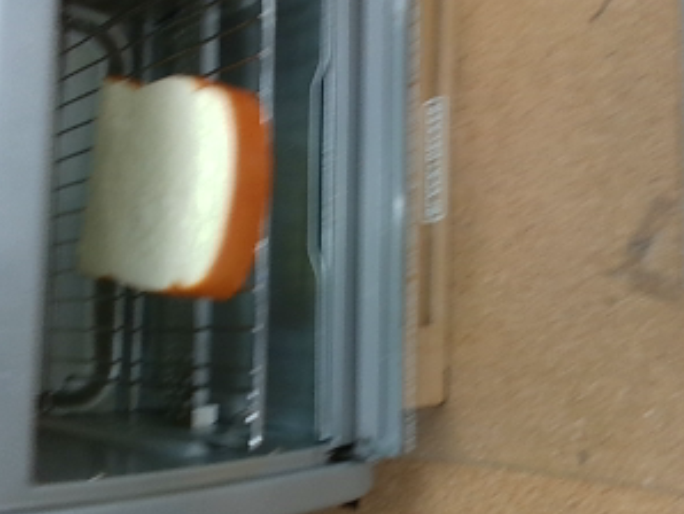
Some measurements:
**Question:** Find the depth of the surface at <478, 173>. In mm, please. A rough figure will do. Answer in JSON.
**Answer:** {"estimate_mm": 397}

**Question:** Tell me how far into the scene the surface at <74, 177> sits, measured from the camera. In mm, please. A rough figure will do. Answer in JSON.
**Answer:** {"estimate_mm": 485}

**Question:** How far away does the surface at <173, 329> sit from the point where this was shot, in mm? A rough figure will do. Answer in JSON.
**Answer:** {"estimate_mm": 425}

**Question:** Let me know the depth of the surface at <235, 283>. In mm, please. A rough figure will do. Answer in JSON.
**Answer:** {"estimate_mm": 319}

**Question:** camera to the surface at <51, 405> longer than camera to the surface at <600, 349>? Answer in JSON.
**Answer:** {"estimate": true}

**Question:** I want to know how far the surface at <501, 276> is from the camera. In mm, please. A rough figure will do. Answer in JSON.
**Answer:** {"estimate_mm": 381}

